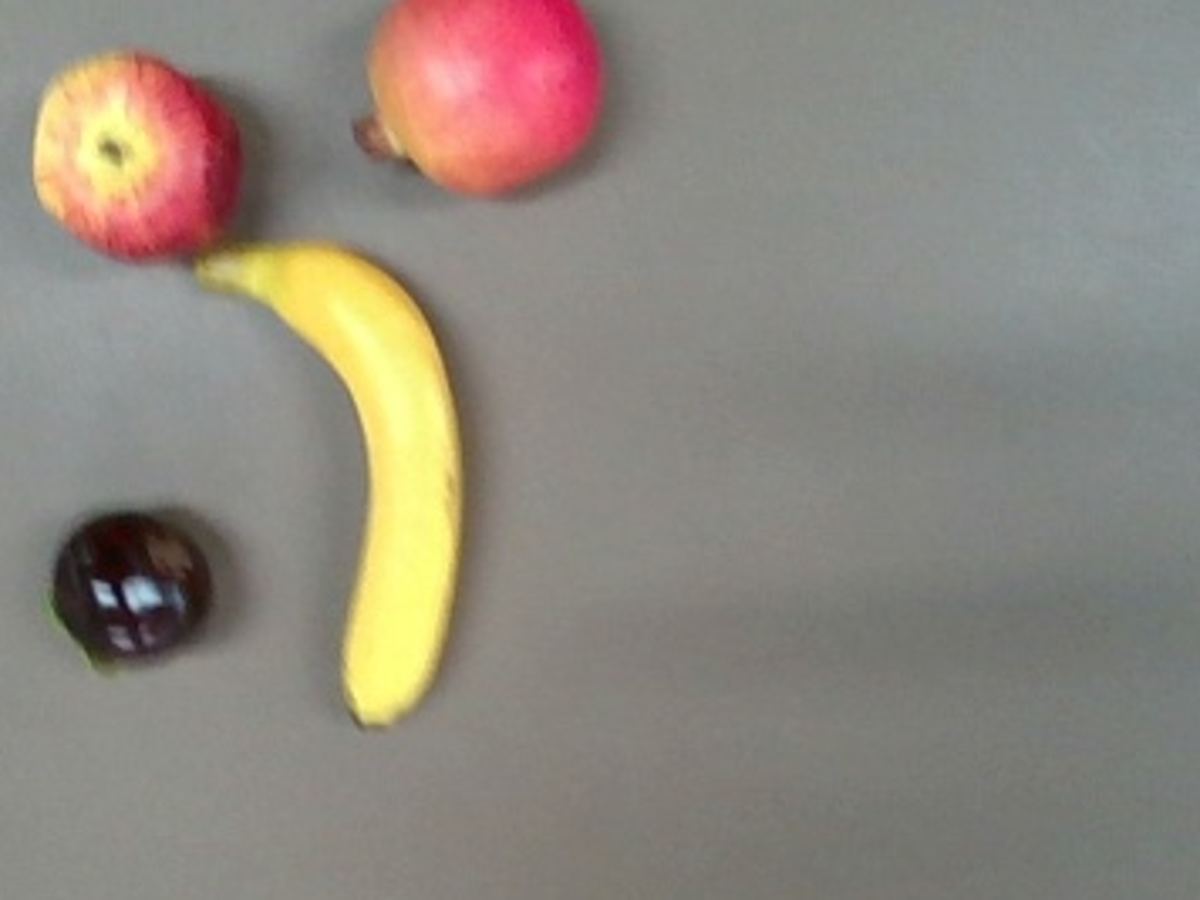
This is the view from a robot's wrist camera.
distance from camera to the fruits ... 49.4 centimeters
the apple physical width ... 6.9 centimeters
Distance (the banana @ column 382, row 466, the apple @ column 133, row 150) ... 13.8 centimeters
